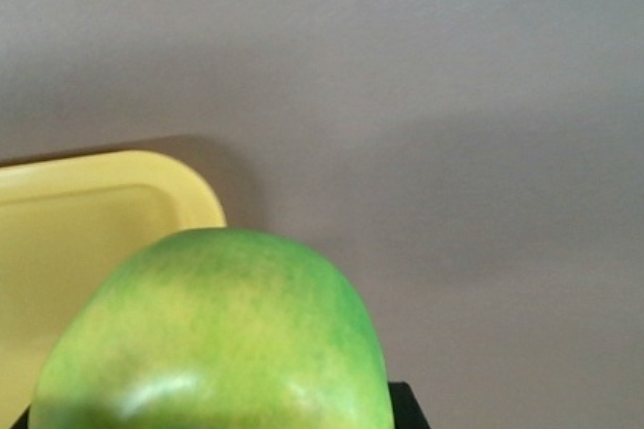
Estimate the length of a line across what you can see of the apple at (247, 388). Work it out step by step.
True size ≈ 7.1 cm
Endpoints: (35, 388), (387, 388)
Size in pixels = 387 - 35 = 352 px
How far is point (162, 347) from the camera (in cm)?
10.7
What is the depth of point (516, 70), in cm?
25.9
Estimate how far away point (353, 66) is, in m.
0.259
